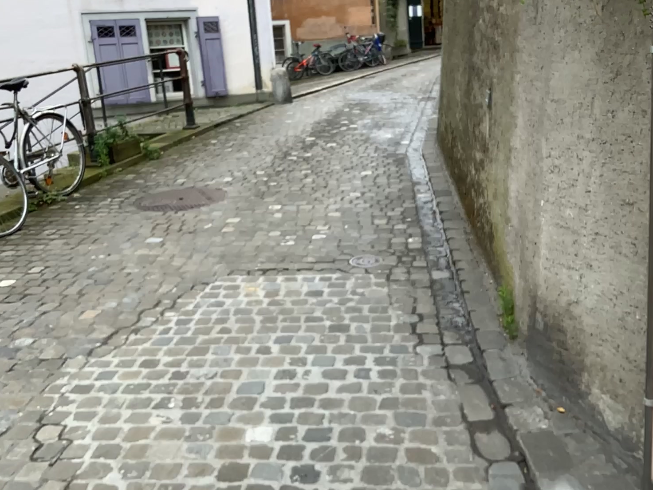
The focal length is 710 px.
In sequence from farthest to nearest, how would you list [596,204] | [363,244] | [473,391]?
[363,244] > [473,391] > [596,204]

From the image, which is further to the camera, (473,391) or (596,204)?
(473,391)

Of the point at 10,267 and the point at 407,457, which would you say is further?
the point at 10,267

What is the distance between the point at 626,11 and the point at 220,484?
184 cm

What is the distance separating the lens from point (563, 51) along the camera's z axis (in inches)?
90.9

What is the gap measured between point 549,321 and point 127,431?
60.4 inches

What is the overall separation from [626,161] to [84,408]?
208 centimetres

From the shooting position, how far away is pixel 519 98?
2.68m

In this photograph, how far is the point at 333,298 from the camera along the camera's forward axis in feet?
11.8

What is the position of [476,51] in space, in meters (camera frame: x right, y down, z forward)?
(0.84, -1.08, 3.96)

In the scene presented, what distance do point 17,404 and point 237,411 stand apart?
869 mm

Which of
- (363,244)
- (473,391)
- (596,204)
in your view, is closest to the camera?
(596,204)

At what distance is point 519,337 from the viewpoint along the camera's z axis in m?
2.83

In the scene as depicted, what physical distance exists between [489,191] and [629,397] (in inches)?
64.3

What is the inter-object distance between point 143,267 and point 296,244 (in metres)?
0.93

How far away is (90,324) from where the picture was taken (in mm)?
3465

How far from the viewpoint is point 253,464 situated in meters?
2.32

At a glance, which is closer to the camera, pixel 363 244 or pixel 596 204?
pixel 596 204

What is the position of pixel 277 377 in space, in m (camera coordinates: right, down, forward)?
(-0.20, 0.53, 2.86)

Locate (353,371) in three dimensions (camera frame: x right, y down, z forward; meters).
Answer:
(0.11, 0.50, 2.87)

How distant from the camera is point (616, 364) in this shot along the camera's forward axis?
7.03ft

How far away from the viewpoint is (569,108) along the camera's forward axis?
2281 mm

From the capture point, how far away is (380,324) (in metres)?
3.28
